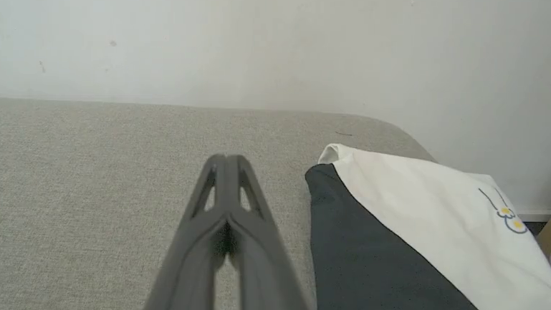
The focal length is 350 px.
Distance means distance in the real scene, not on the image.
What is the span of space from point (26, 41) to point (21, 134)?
26.3 centimetres

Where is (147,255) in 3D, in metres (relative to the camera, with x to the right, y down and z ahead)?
(-0.091, 0.071, 0.247)

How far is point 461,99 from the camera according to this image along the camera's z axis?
25.66 inches

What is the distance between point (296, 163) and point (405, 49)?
32.3cm

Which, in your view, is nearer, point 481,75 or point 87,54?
point 87,54

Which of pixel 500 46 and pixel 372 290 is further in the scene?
pixel 500 46

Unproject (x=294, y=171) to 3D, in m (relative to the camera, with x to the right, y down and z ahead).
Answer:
(0.017, 0.016, 0.363)

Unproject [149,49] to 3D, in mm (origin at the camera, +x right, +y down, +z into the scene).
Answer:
(-200, -167, 530)

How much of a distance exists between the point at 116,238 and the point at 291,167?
0.183 meters

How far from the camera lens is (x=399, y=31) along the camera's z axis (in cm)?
55.8

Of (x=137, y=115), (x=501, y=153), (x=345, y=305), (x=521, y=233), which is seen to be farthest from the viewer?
(x=501, y=153)

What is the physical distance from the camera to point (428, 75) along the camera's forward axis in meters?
0.614

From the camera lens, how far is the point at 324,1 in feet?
1.690

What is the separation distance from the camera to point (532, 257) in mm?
299

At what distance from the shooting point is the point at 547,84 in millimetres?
650

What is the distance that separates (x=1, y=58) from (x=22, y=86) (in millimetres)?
56

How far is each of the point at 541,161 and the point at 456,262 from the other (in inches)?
24.70

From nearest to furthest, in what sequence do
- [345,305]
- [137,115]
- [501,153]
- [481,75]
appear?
[345,305]
[137,115]
[481,75]
[501,153]

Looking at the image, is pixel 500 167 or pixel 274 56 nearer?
pixel 274 56

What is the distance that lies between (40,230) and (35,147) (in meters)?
0.120

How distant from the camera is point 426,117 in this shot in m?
0.666

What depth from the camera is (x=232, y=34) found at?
20.86 inches

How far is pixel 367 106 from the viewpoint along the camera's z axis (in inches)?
25.14
